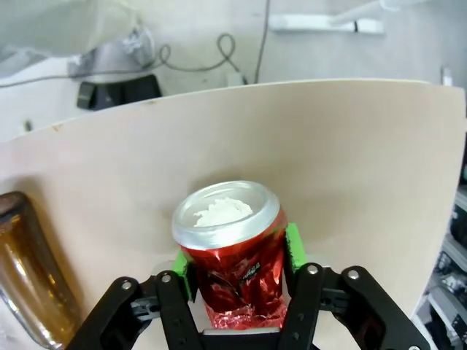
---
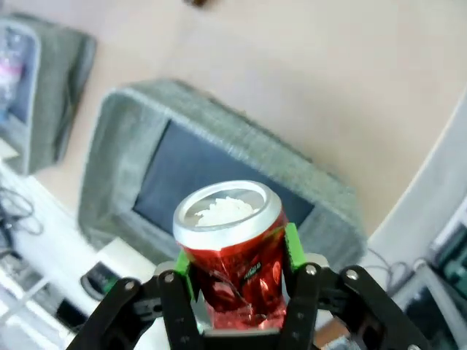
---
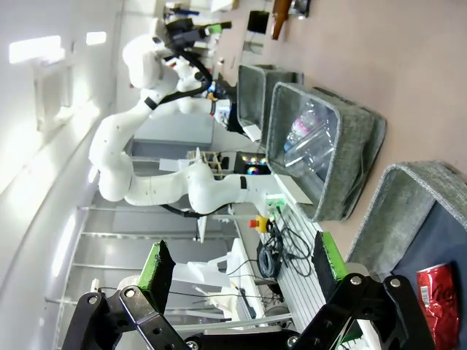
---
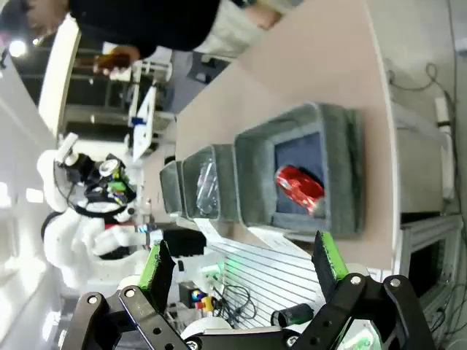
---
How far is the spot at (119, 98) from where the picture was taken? Somewhere near 597.1 cm.
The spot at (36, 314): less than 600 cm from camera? Yes
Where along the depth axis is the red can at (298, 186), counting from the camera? About 50.2 cm.
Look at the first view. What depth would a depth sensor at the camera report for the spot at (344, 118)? Maybe 12.3 cm.
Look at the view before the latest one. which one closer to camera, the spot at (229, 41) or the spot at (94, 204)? Should be the spot at (229, 41).
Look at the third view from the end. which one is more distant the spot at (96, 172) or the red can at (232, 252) The spot at (96, 172) is the more distant one.
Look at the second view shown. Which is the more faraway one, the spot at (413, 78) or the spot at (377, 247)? the spot at (377, 247)
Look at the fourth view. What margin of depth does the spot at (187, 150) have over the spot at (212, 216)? 33.4 cm more distance.
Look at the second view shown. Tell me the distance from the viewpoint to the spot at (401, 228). Looks like 104.5 cm.
